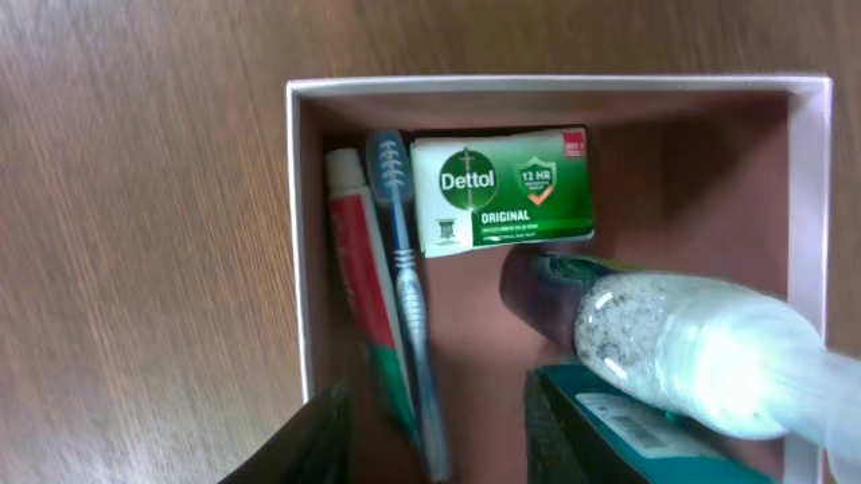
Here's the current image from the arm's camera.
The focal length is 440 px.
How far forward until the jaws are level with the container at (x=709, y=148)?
About 13.0 centimeters, forward only.
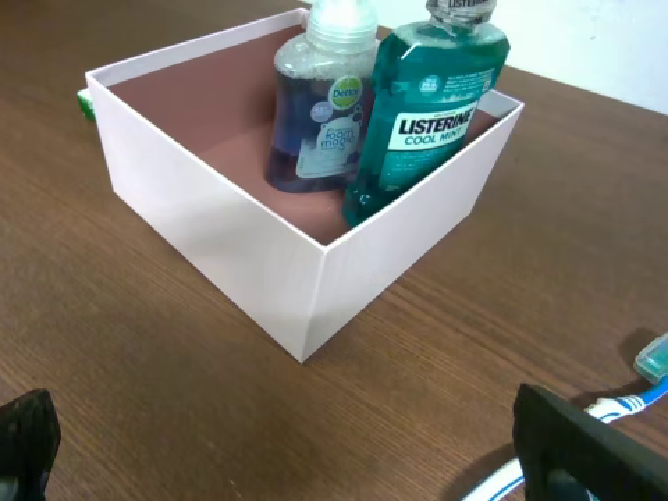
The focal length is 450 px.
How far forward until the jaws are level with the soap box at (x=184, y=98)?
About 27.3 centimeters, forward only.
